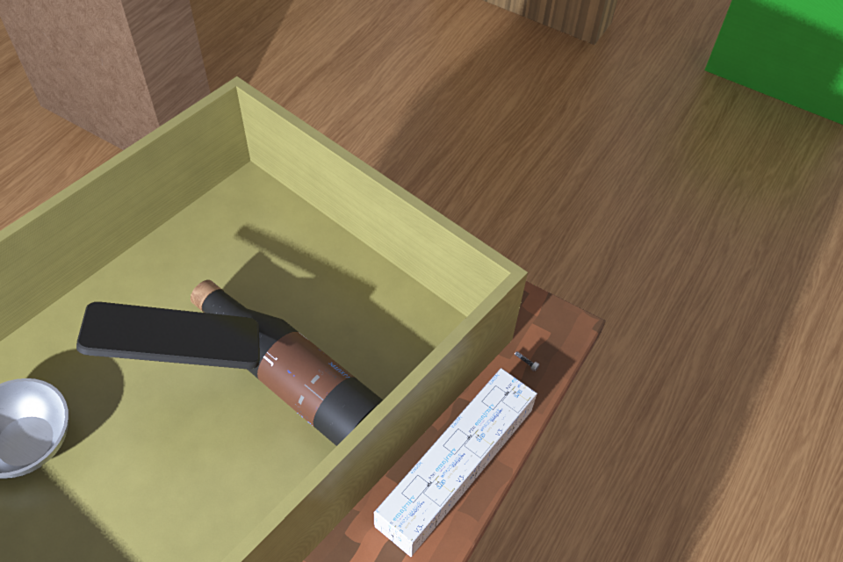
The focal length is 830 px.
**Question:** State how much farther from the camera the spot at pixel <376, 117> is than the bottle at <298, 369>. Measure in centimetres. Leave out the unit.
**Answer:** 150.3

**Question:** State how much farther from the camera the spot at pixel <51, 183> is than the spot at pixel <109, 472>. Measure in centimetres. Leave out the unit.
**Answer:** 133.0

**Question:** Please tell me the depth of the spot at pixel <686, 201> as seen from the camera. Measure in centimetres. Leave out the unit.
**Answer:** 213.3

